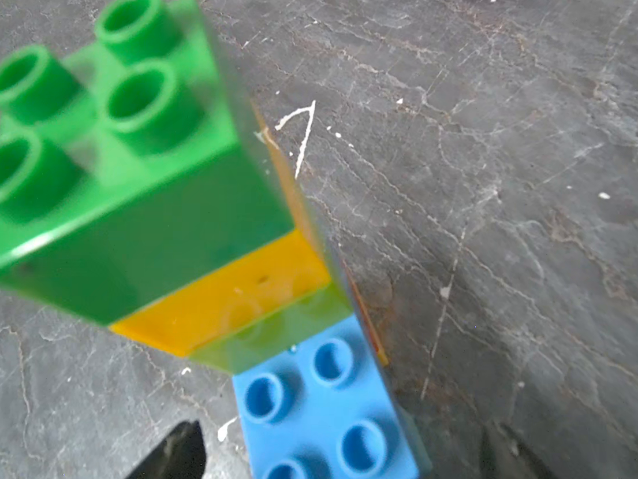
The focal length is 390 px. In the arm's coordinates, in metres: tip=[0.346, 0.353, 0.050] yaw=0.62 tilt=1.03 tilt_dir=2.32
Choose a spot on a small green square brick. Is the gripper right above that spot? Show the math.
Small green square brick: pixel (133, 163)
Where the gripper would land: (348, 439)
Offset right in the image ≈ -0.013 m
Offset up in the image ≈ 0.024 m
Image right, in the arm's axes = (cos(yaw), sin(yaw)) = (cos(0.62), sin(0.62)) = (0.814, 0.581)
Image up, in the arm's axes = (-sin(yaw), cos(yaw)) = (-0.581, 0.814)
Move = offset right × image right + offset up × image up = -0.013 × (0.814, 0.581) + 0.024 × (-0.581, 0.814) = (-0.025, 0.012) m
Target = tip + move = (0.346, 0.353) + (-0.025, 0.012) = (0.321, 0.365) m
Length of the move = √((-0.025)² + 0.012²) = 0.028 m
Lined up (within 0.02 m)? 0.028 ≥ 0.02, so no
